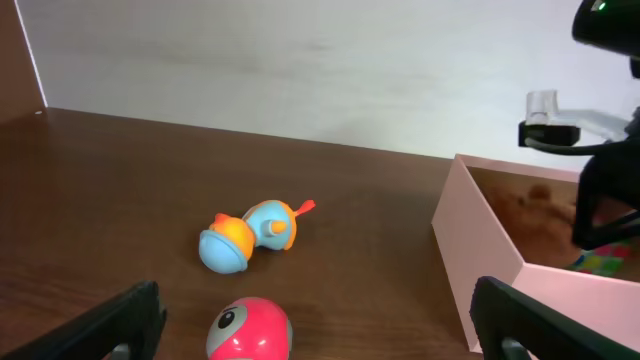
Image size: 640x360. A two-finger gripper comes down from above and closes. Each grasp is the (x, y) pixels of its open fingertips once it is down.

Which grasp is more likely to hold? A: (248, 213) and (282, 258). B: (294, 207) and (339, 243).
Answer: A

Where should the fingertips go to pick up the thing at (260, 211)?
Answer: [[186, 259], [266, 254]]

